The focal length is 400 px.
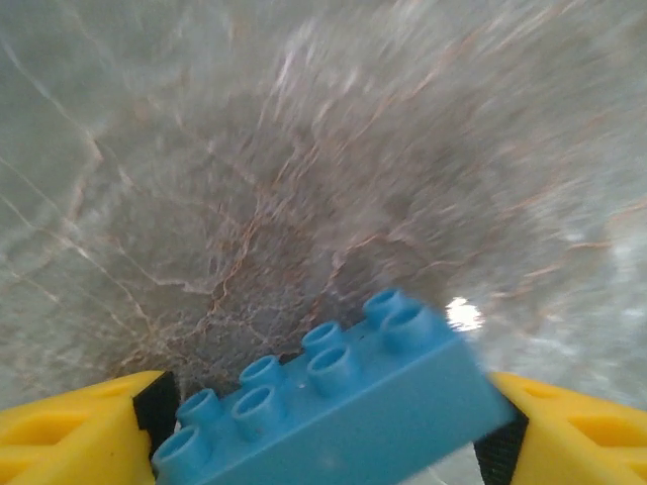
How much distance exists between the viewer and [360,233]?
0.095 m

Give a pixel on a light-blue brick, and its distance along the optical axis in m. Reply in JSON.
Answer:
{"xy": [334, 405], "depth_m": 0.065}

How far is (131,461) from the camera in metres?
0.071

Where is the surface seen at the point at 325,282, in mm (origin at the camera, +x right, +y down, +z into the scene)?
(2, 9, 96)

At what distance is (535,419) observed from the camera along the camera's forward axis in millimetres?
68

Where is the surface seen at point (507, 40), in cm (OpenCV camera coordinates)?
(4.4, -4.8, 9.2)

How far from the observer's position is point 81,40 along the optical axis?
0.079 metres

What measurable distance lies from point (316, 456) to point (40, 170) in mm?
79

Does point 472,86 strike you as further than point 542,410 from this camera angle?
Yes

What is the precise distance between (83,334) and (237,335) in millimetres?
34

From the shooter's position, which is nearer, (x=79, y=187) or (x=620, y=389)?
(x=79, y=187)

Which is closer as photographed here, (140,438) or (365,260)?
(140,438)

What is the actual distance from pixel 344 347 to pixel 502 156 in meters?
0.062

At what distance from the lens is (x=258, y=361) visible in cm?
9.3

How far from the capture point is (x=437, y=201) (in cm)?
9.7

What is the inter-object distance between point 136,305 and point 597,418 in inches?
3.73

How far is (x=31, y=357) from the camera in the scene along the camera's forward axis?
0.292 ft

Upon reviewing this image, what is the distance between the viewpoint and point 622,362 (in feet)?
0.375
